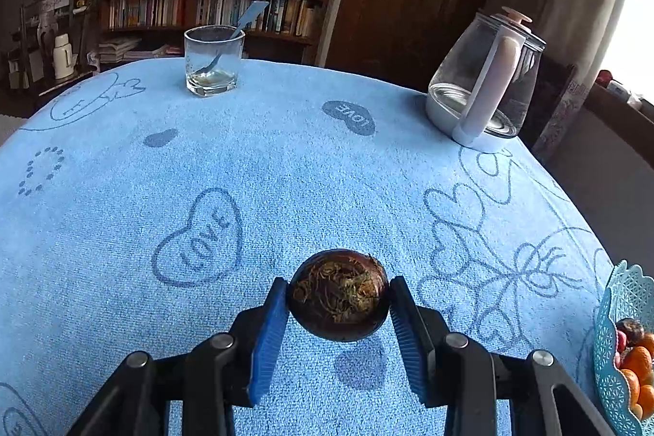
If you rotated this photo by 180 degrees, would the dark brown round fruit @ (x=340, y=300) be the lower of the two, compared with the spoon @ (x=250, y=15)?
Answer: no
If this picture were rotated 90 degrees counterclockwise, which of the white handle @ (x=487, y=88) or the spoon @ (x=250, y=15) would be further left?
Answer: the spoon
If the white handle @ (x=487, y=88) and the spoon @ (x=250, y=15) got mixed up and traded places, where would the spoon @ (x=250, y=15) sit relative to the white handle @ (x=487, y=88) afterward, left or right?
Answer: right
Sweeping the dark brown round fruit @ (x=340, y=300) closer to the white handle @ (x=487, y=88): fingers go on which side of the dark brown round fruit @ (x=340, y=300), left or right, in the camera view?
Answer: left
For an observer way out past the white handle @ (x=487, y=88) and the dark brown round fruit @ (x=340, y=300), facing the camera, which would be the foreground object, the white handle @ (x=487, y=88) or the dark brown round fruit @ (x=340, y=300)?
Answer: the white handle
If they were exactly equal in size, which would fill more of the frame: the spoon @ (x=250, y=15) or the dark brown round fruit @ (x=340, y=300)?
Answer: the dark brown round fruit
